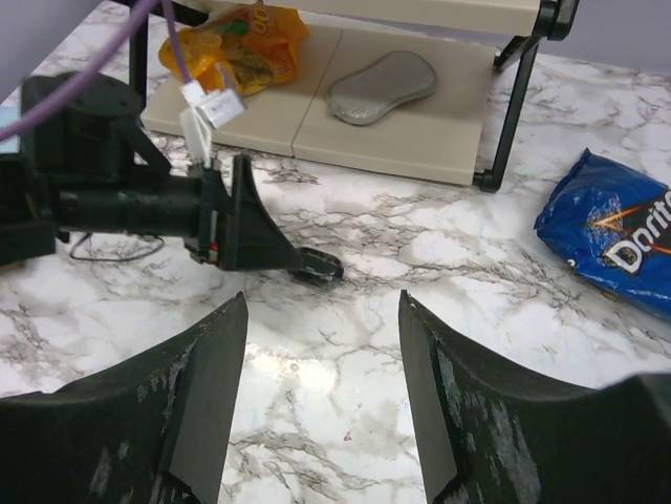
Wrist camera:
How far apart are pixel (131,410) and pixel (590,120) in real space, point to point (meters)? My estimate is 0.642 m.
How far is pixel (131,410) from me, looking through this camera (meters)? About 0.068 m from the camera.
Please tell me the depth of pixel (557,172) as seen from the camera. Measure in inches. 20.2 in or so.
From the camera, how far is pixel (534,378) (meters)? Roughly 0.077 m.
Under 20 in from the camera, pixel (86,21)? no
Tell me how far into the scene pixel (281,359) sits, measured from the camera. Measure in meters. About 0.432 m.
